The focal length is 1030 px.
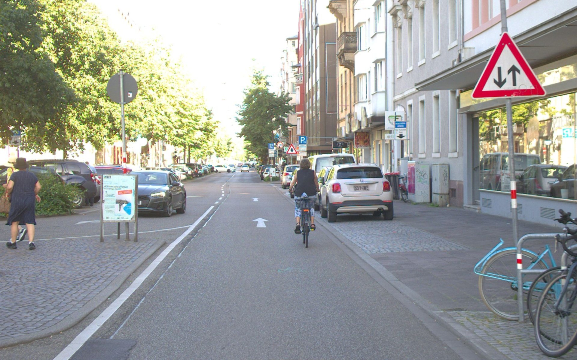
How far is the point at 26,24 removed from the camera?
3277cm

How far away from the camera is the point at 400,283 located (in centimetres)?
1412

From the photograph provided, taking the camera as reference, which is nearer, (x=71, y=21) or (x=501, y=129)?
(x=501, y=129)

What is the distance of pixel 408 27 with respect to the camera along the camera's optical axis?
148ft

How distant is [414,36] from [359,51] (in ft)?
57.7

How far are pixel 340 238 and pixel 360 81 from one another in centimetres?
4325

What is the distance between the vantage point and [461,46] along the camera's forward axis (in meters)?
33.0

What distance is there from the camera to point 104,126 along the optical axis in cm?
5543

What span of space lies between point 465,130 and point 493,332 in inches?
952

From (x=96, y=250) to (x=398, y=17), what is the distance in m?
31.5

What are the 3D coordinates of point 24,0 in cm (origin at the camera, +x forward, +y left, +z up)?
(3165, 806, 538)

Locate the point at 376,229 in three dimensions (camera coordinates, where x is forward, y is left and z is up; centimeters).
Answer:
(2478, -216, -126)

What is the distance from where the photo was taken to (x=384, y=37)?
48673 millimetres

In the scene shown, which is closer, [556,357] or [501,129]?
[556,357]

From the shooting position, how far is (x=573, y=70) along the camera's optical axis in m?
20.5

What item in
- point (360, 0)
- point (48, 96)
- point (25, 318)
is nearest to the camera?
point (25, 318)

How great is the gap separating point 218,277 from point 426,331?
16.3 ft

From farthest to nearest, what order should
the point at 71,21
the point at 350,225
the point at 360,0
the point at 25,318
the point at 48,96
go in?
the point at 360,0 > the point at 71,21 > the point at 48,96 > the point at 350,225 > the point at 25,318

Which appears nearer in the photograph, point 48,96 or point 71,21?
point 48,96

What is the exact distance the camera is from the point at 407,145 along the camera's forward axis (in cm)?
4587

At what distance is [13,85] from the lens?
106 feet

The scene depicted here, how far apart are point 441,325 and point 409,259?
6.62m

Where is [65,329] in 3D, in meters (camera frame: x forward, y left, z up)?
(9.35, 2.00, -1.39)
